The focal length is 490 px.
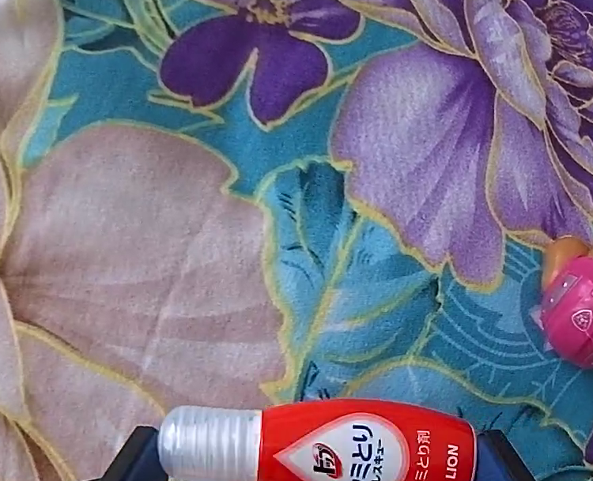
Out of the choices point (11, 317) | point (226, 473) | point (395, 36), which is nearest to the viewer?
point (226, 473)

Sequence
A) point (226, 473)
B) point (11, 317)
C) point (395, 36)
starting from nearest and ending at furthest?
1. point (226, 473)
2. point (11, 317)
3. point (395, 36)

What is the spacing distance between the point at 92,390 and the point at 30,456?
0.034 m

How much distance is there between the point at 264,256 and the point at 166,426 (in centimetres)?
5.7

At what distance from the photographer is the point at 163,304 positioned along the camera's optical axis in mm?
135

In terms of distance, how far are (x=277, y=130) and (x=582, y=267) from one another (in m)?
0.099

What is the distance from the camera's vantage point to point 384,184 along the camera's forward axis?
0.147 metres

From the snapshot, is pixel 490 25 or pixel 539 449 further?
pixel 490 25

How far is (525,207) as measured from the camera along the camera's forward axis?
0.491 ft

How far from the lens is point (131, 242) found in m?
0.136

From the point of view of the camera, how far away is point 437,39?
0.156 m

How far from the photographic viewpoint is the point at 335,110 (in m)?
0.149

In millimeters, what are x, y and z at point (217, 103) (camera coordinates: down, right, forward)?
(-43, -25, 147)

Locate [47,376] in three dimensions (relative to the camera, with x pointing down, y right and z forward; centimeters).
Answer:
(3.9, -7.5, 12.8)

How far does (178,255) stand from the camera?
0.451 ft

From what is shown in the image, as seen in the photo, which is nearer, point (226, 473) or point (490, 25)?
point (226, 473)

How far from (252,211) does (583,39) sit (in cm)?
15.3

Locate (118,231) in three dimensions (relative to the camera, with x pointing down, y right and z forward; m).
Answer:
(-0.003, -0.052, 0.136)

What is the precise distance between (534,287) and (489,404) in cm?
4.2

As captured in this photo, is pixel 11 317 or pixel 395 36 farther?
pixel 395 36

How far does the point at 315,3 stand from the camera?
152 millimetres

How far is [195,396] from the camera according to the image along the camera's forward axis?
5.16 inches

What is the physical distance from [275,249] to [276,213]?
1.1 cm
